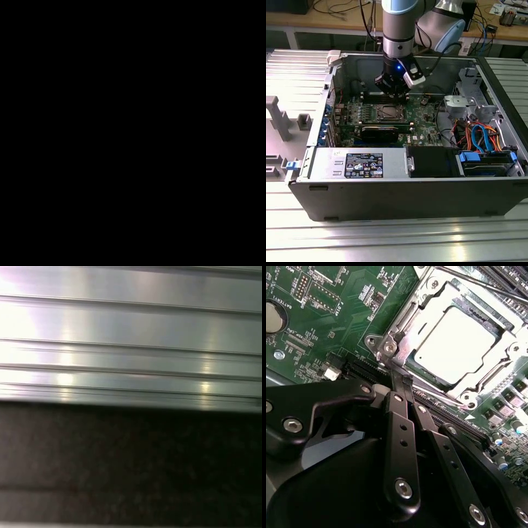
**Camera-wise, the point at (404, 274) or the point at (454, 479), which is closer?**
point at (454, 479)

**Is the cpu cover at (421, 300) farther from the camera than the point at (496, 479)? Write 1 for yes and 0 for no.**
1

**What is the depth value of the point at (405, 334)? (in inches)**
5.5

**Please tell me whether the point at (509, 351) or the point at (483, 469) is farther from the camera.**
point at (509, 351)

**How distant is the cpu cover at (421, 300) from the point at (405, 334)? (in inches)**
0.9

